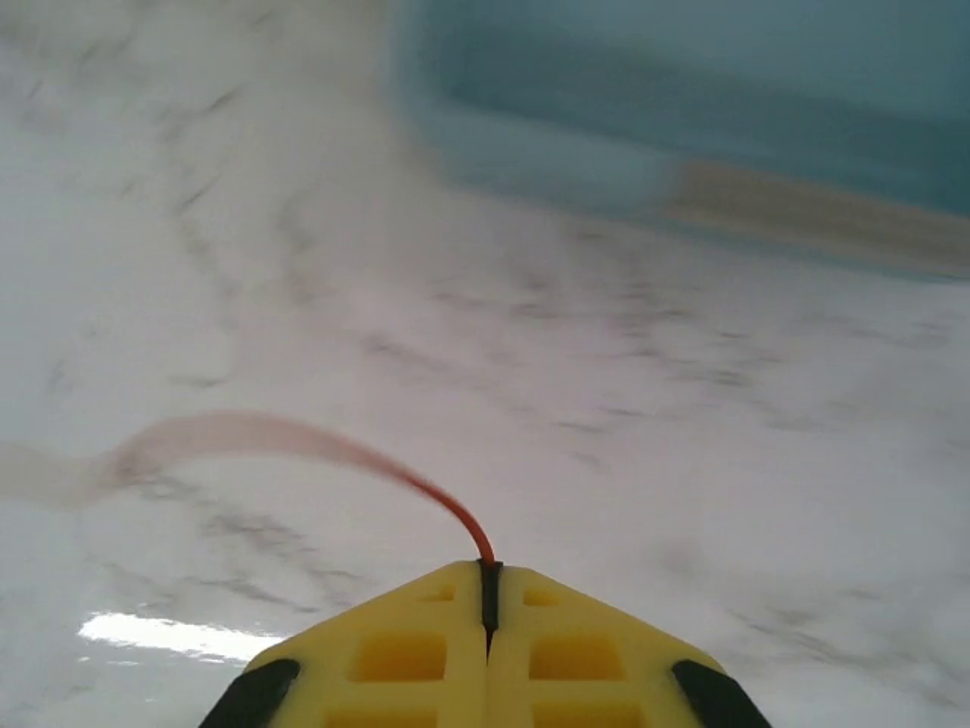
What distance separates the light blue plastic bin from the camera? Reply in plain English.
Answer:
Looks like 21.2 cm.
